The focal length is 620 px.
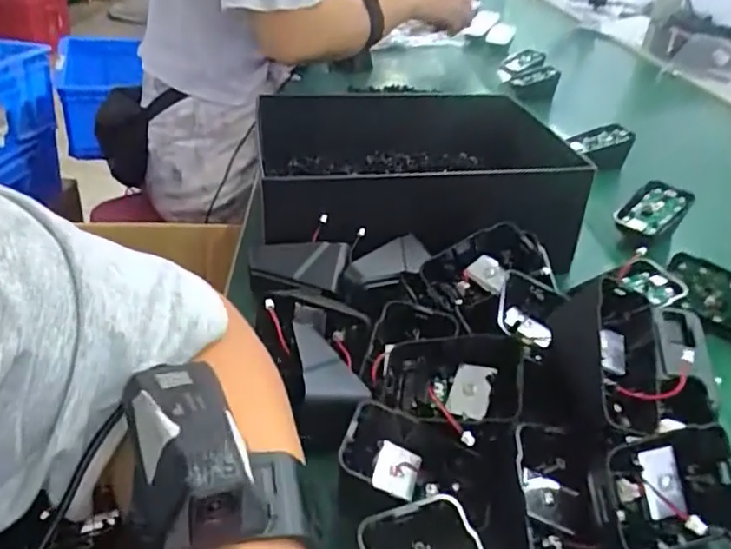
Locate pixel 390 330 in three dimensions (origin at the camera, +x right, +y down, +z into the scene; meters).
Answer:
(0.014, 0.031, 0.347)

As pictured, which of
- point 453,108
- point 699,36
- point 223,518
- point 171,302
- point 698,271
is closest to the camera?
point 223,518

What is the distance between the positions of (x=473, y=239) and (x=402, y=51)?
2.708ft

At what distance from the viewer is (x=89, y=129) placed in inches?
44.66

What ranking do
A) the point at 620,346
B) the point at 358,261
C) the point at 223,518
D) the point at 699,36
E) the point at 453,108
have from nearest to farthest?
the point at 223,518 < the point at 620,346 < the point at 358,261 < the point at 453,108 < the point at 699,36

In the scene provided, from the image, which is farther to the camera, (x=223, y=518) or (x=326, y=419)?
(x=326, y=419)

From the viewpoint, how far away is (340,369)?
31.9 centimetres

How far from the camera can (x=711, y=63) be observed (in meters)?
1.19

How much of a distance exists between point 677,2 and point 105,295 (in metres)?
1.34

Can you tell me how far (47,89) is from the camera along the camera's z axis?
43.45 inches

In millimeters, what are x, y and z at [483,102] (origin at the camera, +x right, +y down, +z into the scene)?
(113, -165, 598)

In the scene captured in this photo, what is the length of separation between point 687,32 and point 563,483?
4.048 feet

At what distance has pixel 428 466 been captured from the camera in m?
0.29

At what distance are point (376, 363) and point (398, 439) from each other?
0.05 meters

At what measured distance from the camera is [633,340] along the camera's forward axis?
0.30 metres

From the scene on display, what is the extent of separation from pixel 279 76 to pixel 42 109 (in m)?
0.50

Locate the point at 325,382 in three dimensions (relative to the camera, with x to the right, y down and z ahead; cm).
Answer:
(-2.0, 5.3, 30.3)

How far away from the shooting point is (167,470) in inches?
6.94

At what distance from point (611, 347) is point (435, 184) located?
163mm

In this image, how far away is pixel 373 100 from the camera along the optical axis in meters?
0.56

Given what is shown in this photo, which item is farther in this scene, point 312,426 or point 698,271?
point 698,271

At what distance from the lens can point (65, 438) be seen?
7.91 inches

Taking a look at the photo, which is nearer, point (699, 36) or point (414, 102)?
point (414, 102)
